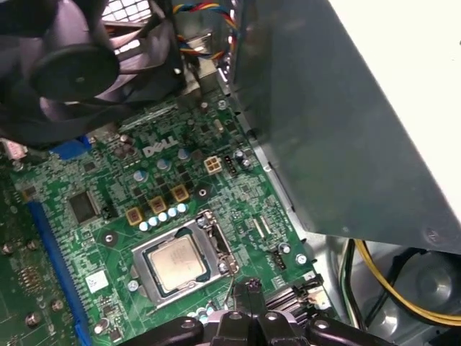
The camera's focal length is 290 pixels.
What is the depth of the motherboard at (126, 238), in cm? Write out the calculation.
Physical size ~ 16.6 cm
Edge pixels: (40, 276), (267, 177)
Apparent size = sqrt((267 - 40)**2 + (276 - 177)**2) = 248 px
Depth = focal length * physical size / apparent size = 290 * 16.6 / 248 = 19.4 cm
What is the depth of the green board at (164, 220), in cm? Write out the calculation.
Physical size ~ 15.9 cm
Edge pixels: (69, 267), (265, 172)
Apparent size = sqrt((265 - 69)**2 + (267 - 172)**2) = 218 px
Depth = focal length * physical size / apparent size = 290 * 15.9 / 218 = 21.2 cm
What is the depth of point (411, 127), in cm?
7.9
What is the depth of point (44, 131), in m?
0.15
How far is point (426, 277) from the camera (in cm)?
22.5
